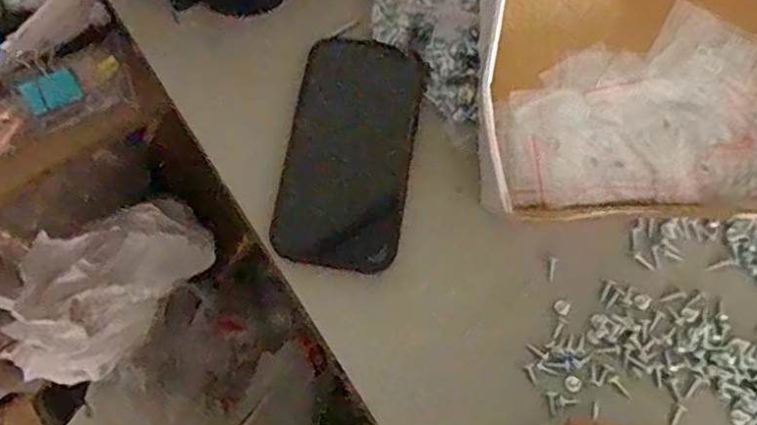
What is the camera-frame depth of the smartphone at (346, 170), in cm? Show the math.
Edges: (370, 40), (328, 269)
Actual size parallel to the image plane: about 15.5 cm
Apparent size = sqrt((370 - 328)^2 + (269 - 40)^2) = 233 px
Focal length: about 640 px
Distance = focal length * actual size / apparent size = 640 * 15.5 / 233 = 42.6 cm
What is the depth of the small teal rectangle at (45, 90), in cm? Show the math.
Edges: (22, 103), (79, 79)
Actual size parallel to the image plane: about 4.9 cm
Apparent size = sqrt((79 - 22)^2 + (103 - 79)^2) = 62 px
Distance = focal length * actual size / apparent size = 640 * 4.9 / 62 = 50.6 cm
